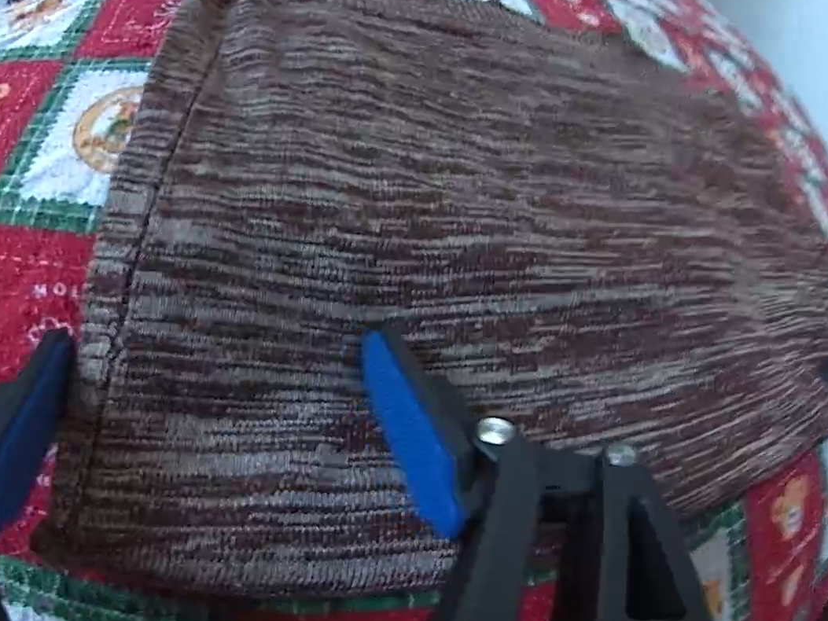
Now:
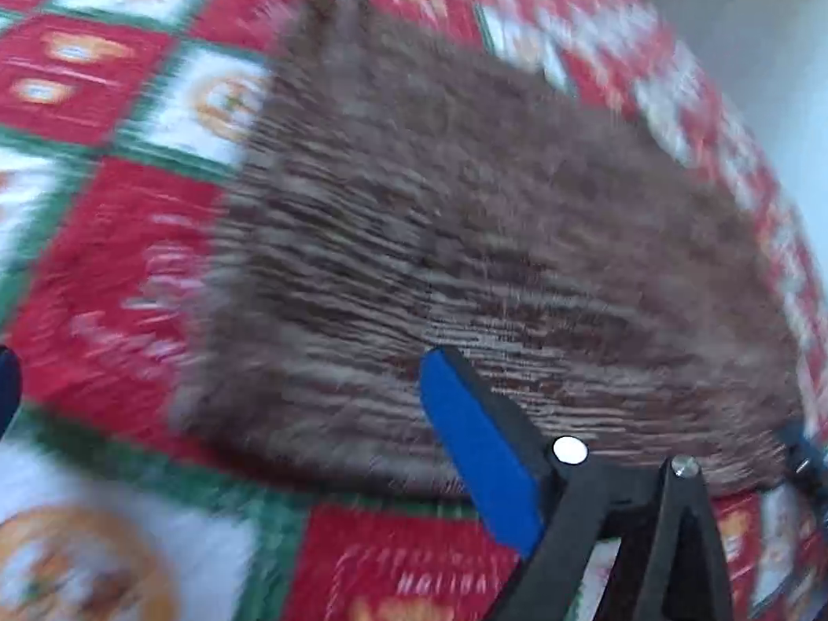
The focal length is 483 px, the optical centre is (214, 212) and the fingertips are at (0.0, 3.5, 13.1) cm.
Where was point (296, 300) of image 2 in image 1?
[190, 381]
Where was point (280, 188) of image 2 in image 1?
[155, 239]
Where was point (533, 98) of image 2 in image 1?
[490, 36]
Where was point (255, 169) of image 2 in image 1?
[120, 218]
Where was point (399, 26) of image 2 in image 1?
out of view
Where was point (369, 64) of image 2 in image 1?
[277, 41]
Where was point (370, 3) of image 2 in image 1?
out of view
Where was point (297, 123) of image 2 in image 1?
[178, 141]
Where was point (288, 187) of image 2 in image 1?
[165, 236]
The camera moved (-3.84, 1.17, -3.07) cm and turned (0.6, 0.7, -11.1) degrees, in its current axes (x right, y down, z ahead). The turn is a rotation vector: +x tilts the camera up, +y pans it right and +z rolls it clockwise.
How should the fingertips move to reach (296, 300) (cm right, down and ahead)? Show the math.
Match in image 1: (190, 381)
Lens distortion: small
With the camera's turn undone = (190, 381) rotated by (-0.6, -0.7, 11.1) degrees = (151, 378)
Disparity in x = 151 - 296 = -145 px
Pixels from centre = 151 - 214 = -63 px
Depth = (focal length · move right - pixels from centre · move ahead) / disparity = (483 · (-3.84) - (-63) · (-3.07)) / (-145) = (-1854.72 - 193.41) / (-145) = -2048.13 / (-145) = 14.1 cm
Right of the camera = (x - centre x) · depth / focal length = (296 - 214) · 14.1 / 483 = 2.4 cm
Down from the camera = (y - centre y) · depth / focal length = (300 - 212) · 14.1 / 483 = 2.6 cm
From the fingertips = (right, down, depth) - fingertips = (2.4, 2.6, 14.1) - (0.0, 3.5, 13.1) = (2.4, -0.9, 1.0) cm
Between the fingers? maybe
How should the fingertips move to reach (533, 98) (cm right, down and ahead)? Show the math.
Match in image 1: (490, 36)
Lens distortion: too large to triangulate
Estimated depth ≈ 24.2 cm
Right of the camera ≈ 19.5 cm
Down from the camera ≈ -6.9 cm
From the fingertips = (right, down, depth) - fingertips = (19.5, -6.9, 24.2) - (0.0, 3.5, 13.1) = (19.5, -10.4, 11.1) cm
Between the fingers? no
